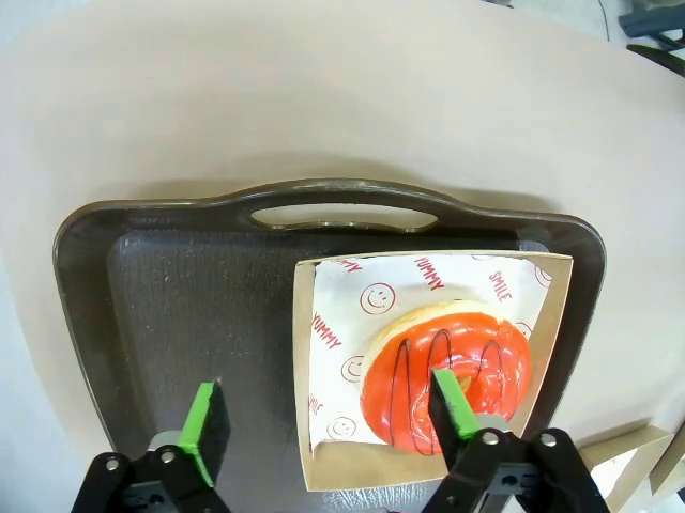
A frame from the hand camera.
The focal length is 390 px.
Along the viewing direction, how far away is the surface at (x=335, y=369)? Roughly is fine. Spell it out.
eight inches

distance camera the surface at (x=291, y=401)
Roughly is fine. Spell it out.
nine inches

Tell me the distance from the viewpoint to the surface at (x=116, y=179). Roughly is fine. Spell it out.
seven inches

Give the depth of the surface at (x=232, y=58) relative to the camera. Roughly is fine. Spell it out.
six inches

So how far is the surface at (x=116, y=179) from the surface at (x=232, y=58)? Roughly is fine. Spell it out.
three inches

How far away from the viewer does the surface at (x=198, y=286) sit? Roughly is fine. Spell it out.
eight inches

